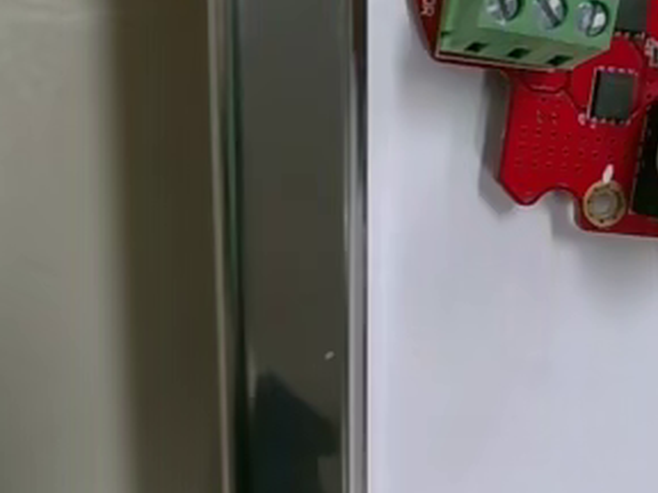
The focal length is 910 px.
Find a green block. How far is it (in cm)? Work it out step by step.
Position in the image: (478, 10)
Opposite edges: (445, 5), (613, 34)
Apparent size = √((613 − 445)² + (34 − 5)²) = 170 px
True size ≈ 2.1 cm
Distance from the camera = focal length × true size ÷ apparent size = 910 × 2.1 ÷ 170 = 11.2 cm
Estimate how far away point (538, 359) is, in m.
0.13
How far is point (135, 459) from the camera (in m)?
0.11
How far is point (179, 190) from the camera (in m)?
0.10
